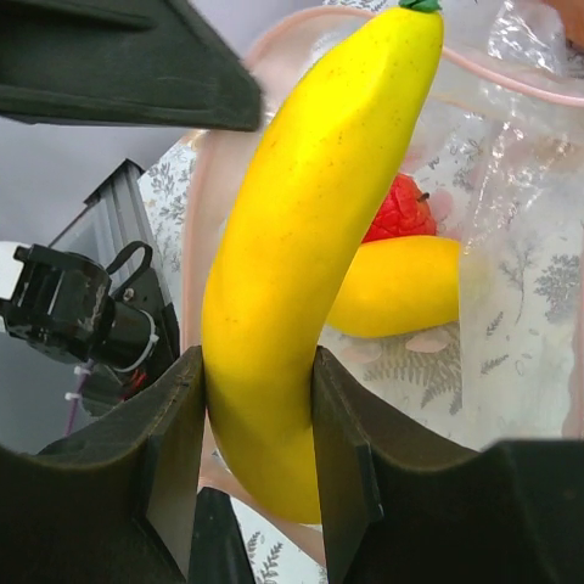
Would pulling the red fruit seen at (403, 215) to the left bring it closer to the centre of the photo? yes
Of two statements, 'the red fruit seen at (403, 215) is left of the centre' and 'the red fruit seen at (403, 215) is right of the centre', which is true, the first or the second? the second
